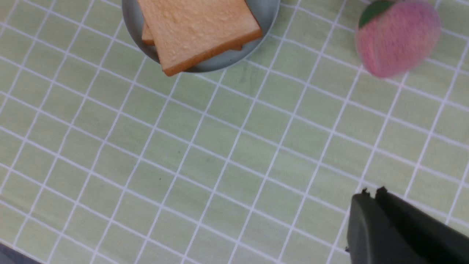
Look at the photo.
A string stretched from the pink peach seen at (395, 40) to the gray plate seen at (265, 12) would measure 15.1 cm.
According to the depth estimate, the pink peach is 31.6 cm from the camera.
